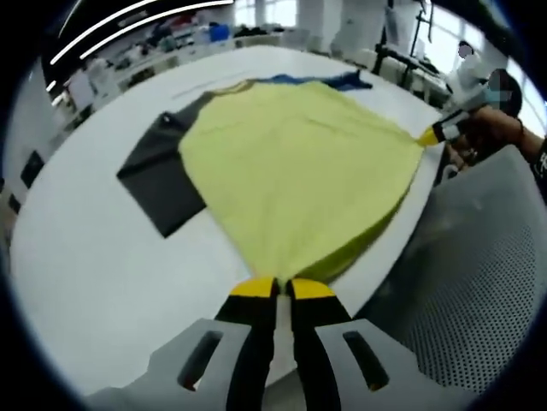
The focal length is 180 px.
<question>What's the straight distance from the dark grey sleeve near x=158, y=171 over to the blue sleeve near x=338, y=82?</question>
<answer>It's about 47.1 centimetres.</answer>
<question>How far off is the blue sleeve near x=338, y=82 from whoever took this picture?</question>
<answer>Maybe 40.0 centimetres.</answer>
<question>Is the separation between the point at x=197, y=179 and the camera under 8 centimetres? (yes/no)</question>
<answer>No.</answer>
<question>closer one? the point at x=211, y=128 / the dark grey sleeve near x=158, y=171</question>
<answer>The dark grey sleeve near x=158, y=171 is closer to the camera.</answer>
